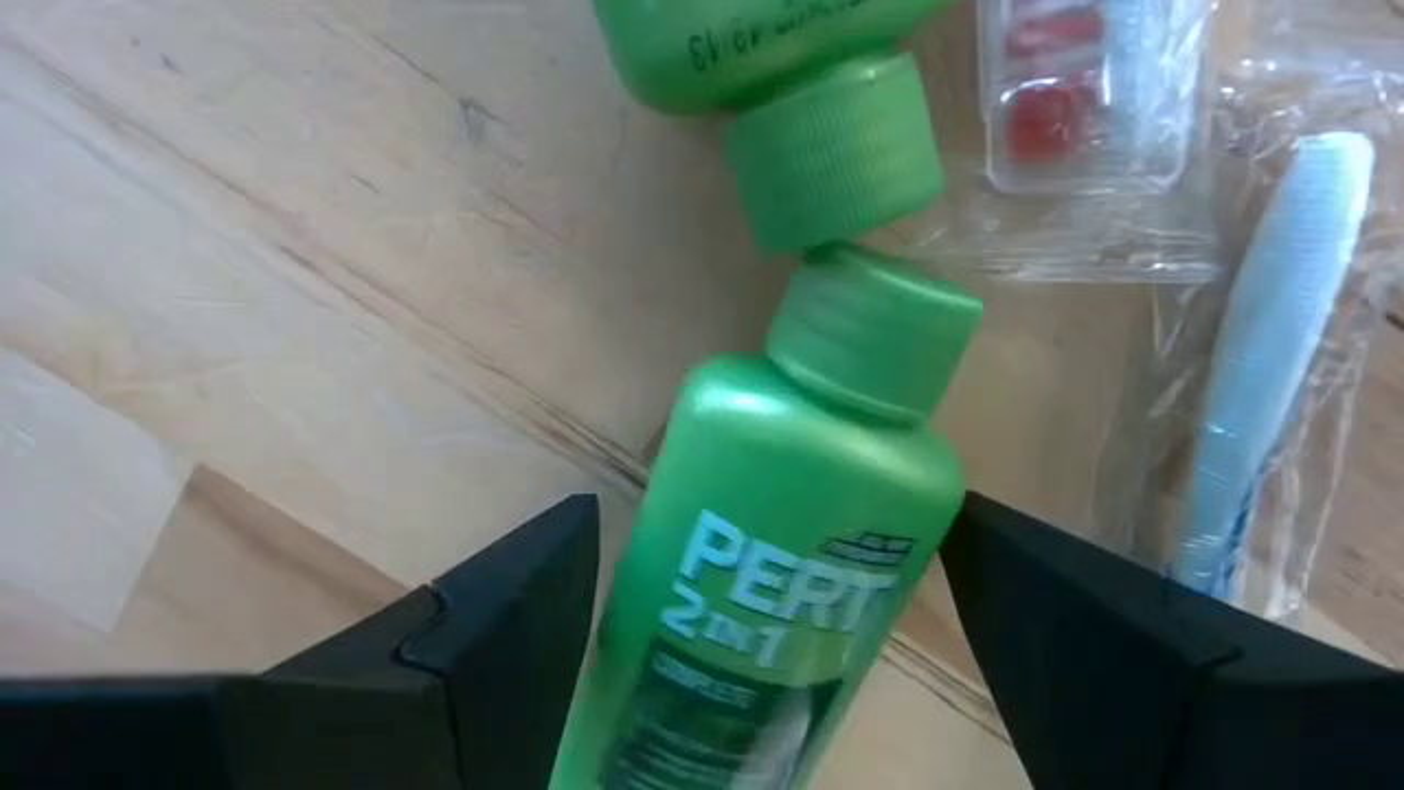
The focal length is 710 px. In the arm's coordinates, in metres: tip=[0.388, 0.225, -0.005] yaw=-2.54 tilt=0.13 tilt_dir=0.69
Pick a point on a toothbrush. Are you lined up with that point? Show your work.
Toothbrush: at (1308, 229)
Where the gripper would land: (785, 517)
Gap right in the image ~ 0.062 m
Gap up in the image ~ 0.045 m
Image right, in the arm's axes = (cos(yaw), sin(yaw)) = (cos(-2.54), sin(-2.54)) = (-0.824, -0.566)
Image up, in the arm's axes = (-sin(yaw), cos(yaw)) = (0.566, -0.824)
Move = gap right * image right + gap up * image up = 0.062 * (-0.824, -0.566) + 0.045 * (0.566, -0.824) = (-0.026, -0.072) m
Goal = tip + move = (0.388, 0.225) + (-0.026, -0.072) = (0.362, 0.153) m
Distance to move = sqrt((-0.026)**2 + (-0.072)**2) = 0.077 m
Lined up (within 0.02 m)? 0.077 >= 0.02, so no
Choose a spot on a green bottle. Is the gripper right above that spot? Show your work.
Green bottle: at (806, 490)
Where the gripper would land: (785, 517)
Gap right in the image ~ 0.002 m
Gap up in the image ~ 0.018 m
Image right, in the arm's axes = (cos(yaw), sin(yaw)) = (cos(-2.54), sin(-2.54)) = (-0.824, -0.566)
Image up, in the arm's axes = (-sin(yaw), cos(yaw)) = (0.566, -0.824)
Move = gap right * image right + gap up * image up = 0.002 * (-0.824, -0.566) + 0.018 * (0.566, -0.824) = (0.009, -0.016) m
Goal = tip + move = (0.388, 0.225) + (0.009, -0.016) = (0.397, 0.209) m
Distance to move = sqrt(0.009**2 + (-0.016)**2) = 0.018 m
Lined up (within 0.02 m)? 0.018 < 0.02, so yes
